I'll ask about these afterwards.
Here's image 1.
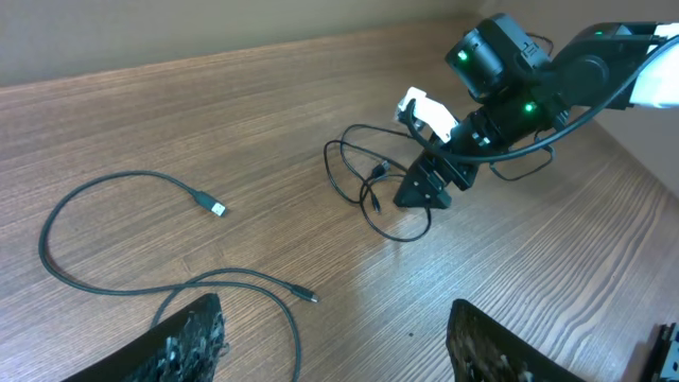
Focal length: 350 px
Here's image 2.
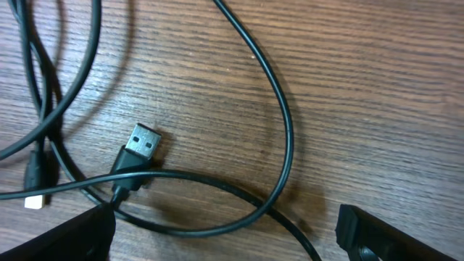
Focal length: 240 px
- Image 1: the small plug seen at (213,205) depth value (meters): 0.392
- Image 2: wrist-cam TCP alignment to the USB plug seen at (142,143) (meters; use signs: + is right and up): -0.039, 0.022
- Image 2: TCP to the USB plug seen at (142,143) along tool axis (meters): 0.021
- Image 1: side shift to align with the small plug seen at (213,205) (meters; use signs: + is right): -0.144
